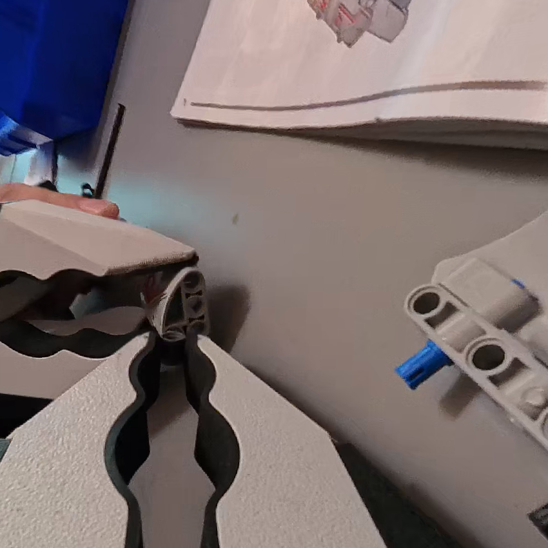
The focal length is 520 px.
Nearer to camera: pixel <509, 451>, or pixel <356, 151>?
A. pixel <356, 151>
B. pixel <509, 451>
B
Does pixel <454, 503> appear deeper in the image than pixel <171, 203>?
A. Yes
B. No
B
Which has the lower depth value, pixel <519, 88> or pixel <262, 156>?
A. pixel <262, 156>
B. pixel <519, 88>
B
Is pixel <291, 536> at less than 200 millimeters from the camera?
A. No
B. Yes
B
